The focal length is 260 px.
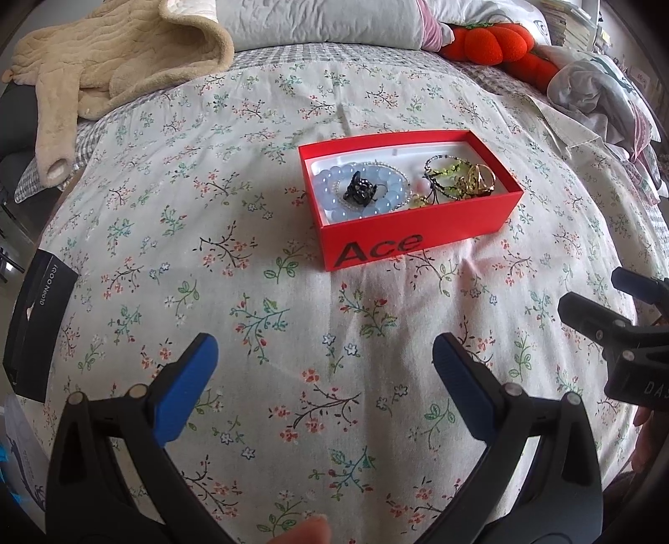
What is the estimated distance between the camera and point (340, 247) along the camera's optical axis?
0.18 metres

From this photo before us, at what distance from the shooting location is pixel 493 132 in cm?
33.4

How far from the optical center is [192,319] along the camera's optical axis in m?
0.19

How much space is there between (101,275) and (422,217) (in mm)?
316

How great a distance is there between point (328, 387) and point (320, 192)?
5.38 inches

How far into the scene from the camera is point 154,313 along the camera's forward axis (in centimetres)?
18.6

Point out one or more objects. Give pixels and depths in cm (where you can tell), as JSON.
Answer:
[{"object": "black box", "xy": [37, 327]}, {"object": "green bead string", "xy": [443, 171]}, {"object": "pale blue bead bracelet", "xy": [393, 184]}, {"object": "beige fleece garment", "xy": [117, 54]}, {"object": "red open box", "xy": [417, 242], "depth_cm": 19.6}]

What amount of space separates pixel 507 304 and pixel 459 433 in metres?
0.11

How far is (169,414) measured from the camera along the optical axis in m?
0.06

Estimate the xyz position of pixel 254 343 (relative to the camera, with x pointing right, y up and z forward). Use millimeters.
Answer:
(-50, -58, 178)

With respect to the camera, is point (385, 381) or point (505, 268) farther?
point (505, 268)

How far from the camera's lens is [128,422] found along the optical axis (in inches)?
1.81

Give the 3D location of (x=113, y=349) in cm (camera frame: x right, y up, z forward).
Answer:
(-18.9, -7.7, 16.6)

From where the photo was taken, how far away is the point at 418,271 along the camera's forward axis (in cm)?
19.6

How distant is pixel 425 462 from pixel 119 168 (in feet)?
1.76

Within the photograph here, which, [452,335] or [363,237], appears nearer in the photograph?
[452,335]

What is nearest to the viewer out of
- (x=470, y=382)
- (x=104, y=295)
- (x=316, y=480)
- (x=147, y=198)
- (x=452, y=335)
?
(x=470, y=382)

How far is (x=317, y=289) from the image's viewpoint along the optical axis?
20.0 cm
